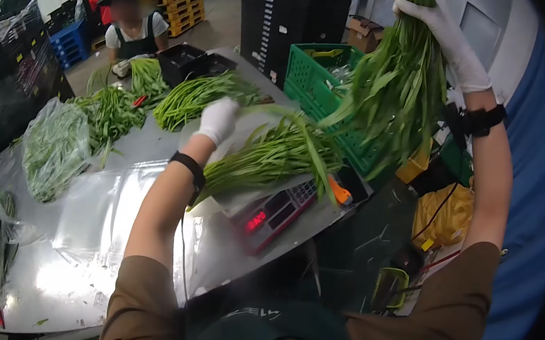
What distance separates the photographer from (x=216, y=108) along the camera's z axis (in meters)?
0.451

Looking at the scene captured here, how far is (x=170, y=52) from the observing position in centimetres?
78.4

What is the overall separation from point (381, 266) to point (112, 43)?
2378 millimetres

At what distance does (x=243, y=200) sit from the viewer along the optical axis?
0.478 meters

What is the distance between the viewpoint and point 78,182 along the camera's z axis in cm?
55.2

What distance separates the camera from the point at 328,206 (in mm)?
602

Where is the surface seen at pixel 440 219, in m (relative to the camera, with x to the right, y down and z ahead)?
(1.334, 0.387, 1.281)

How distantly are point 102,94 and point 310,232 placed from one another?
1.028 meters

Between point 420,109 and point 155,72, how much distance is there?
3.387 feet

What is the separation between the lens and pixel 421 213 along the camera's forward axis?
1.504 meters

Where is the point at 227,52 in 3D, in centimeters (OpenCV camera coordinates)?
(-22.0, -61.6, 99.2)

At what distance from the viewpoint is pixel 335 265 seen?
52.13 inches

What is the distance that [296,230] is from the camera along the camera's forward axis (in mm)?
557

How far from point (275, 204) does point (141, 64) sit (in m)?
0.932

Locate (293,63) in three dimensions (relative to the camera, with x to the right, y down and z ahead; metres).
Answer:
(0.107, -0.474, 0.882)

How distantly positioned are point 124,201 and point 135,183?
67 millimetres

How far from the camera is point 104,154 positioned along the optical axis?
619 mm

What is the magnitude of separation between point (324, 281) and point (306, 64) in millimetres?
1225
